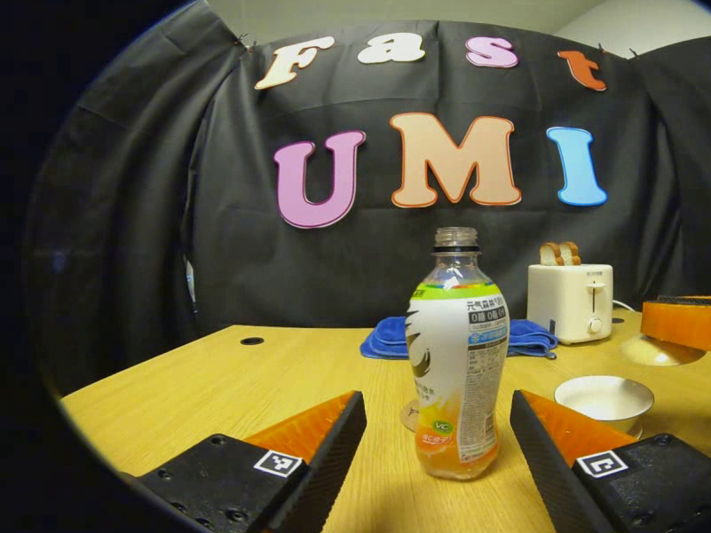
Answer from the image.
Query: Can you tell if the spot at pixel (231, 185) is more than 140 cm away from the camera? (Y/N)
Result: N.
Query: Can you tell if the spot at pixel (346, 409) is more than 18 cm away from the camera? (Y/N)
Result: N.
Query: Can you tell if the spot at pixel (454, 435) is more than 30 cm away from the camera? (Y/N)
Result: N.
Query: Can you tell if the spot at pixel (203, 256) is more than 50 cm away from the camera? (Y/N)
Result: Y.
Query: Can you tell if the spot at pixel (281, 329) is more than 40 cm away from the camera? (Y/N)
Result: Y.
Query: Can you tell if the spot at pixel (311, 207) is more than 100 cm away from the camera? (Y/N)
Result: N.
